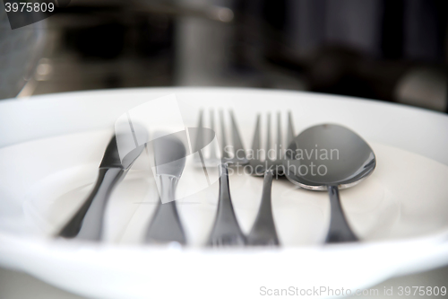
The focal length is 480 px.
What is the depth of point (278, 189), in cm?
26.4
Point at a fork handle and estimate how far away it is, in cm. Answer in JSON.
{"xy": [226, 215], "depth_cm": 21.7}
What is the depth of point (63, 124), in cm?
34.3
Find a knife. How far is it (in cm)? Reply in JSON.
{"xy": [99, 195], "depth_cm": 23.7}
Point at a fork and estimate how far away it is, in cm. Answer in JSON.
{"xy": [226, 208], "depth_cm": 22.4}
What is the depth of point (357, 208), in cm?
23.9
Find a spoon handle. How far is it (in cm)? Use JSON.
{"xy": [338, 220], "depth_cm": 21.5}
